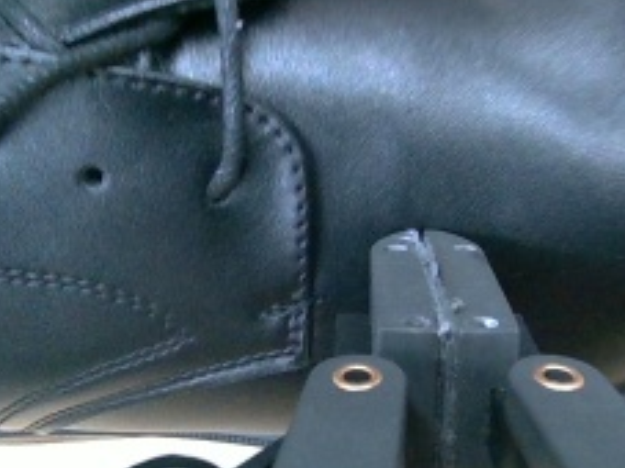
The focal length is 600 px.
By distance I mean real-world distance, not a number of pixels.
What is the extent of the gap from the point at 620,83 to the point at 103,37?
80 millimetres

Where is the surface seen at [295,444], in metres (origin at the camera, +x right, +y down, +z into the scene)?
(-0.002, 0.021, 0.061)

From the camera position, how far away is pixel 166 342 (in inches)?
4.34

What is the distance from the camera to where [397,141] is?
97 mm

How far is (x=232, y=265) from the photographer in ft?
0.337

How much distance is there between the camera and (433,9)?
0.318ft

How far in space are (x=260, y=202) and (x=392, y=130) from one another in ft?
0.080

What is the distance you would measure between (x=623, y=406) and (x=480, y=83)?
0.177ft

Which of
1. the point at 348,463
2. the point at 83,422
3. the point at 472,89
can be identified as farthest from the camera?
the point at 83,422

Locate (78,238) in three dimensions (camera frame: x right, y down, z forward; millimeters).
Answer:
(-38, 1, 102)

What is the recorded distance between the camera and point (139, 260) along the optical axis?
10.3cm

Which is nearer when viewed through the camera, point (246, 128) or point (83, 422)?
point (246, 128)

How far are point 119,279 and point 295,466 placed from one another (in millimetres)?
58

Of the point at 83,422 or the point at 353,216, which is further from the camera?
the point at 83,422

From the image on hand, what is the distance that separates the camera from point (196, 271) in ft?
0.340

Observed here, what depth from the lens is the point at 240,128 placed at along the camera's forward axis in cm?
9.6

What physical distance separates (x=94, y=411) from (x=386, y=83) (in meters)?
0.087

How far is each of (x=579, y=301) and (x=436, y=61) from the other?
4.9 cm

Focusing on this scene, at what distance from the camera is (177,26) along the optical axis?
0.312 feet

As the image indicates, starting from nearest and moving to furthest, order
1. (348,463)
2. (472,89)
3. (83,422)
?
(348,463) < (472,89) < (83,422)

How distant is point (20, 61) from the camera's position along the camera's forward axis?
0.311ft

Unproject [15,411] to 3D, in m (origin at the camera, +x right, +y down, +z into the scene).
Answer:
(-0.061, 0.037, 0.128)
